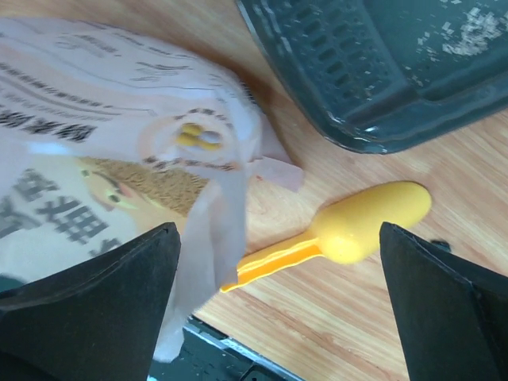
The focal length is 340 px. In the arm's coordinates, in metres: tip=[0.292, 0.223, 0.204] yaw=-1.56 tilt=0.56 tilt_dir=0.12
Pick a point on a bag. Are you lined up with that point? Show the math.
Bag: at (54, 126)
Where the gripper would land: (287, 144)
Error right in the picture ~ -0.083 m
Error up in the picture ~ 0.046 m
Picture right, in the arm's axes = (cos(yaw), sin(yaw)) = (cos(-1.56), sin(-1.56)) = (0.011, -1.000)
Picture up, in the arm's axes = (-sin(yaw), cos(yaw)) = (1.000, 0.011)
Move = error right * picture right + error up * picture up = -0.083 * (0.011, -1.000) + 0.046 * (1.000, 0.011) = (0.045, 0.084) m
New position = tip + move = (0.292, 0.223) + (0.045, 0.084) = (0.337, 0.307) m
Length of the move = sqrt(0.045**2 + 0.084**2) = 0.095 m
Lined up (within 0.02 m)? 0.095 >= 0.02, so no
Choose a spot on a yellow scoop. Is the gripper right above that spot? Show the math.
Yellow scoop: at (340, 237)
Where the gripper would land: (287, 144)
Error right in the picture ~ 0.050 m
Error up in the picture ~ -0.079 m
Picture right, in the arm's axes = (cos(yaw), sin(yaw)) = (cos(-1.56), sin(-1.56)) = (0.011, -1.000)
Picture up, in the arm's axes = (-sin(yaw), cos(yaw)) = (1.000, 0.011)
Move = error right * picture right + error up * picture up = 0.050 * (0.011, -1.000) + (-0.079) * (1.000, 0.011) = (-0.078, -0.051) m
New position = tip + move = (0.292, 0.223) + (-0.078, -0.051) = (0.214, 0.172) m
Length of the move = sqrt((-0.078)**2 + (-0.051)**2) = 0.093 m
Lined up (within 0.02 m)? 0.093 >= 0.02, so no
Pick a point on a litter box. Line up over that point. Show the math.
Litter box: at (398, 69)
Where the gripper would land: (287, 144)
Error right in the picture ~ 0.079 m
Error up in the picture ~ 0.067 m
Picture right, in the arm's axes = (cos(yaw), sin(yaw)) = (cos(-1.56), sin(-1.56)) = (0.011, -1.000)
Picture up, in the arm's axes = (-sin(yaw), cos(yaw)) = (1.000, 0.011)
Move = error right * picture right + error up * picture up = 0.079 * (0.011, -1.000) + 0.067 * (1.000, 0.011) = (0.068, -0.078) m
New position = tip + move = (0.292, 0.223) + (0.068, -0.078) = (0.360, 0.145) m
Length of the move = sqrt(0.068**2 + (-0.078)**2) = 0.103 m
Lined up before the move (within 0.02 m)? 0.103 >= 0.02, so no
